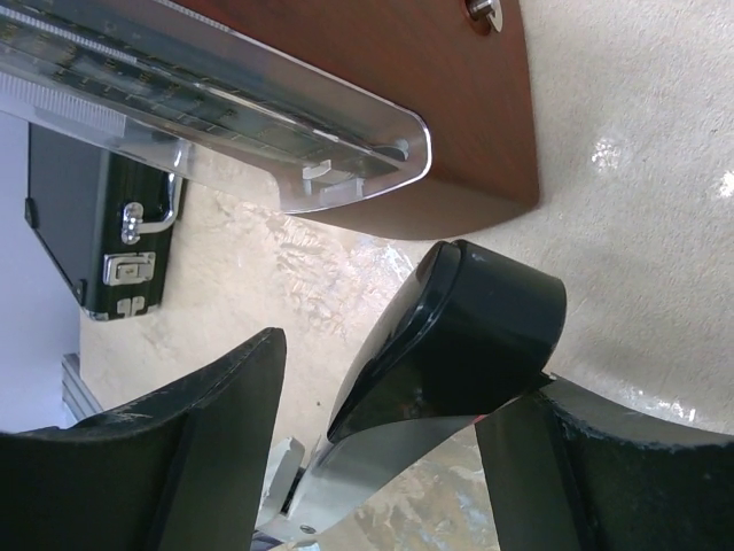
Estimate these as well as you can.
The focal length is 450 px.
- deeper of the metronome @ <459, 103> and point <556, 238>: Point <556, 238>
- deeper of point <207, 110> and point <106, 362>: Point <106, 362>
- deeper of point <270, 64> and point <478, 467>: Point <478, 467>
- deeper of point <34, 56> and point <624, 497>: Point <34, 56>
